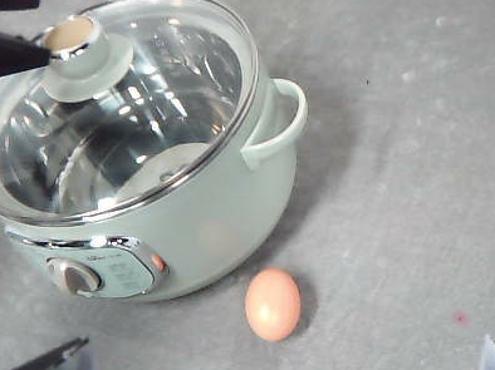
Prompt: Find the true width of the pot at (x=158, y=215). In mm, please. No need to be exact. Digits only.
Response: 230

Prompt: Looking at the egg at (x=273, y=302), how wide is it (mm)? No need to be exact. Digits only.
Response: 42

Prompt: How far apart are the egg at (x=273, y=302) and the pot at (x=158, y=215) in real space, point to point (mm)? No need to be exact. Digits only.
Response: 106

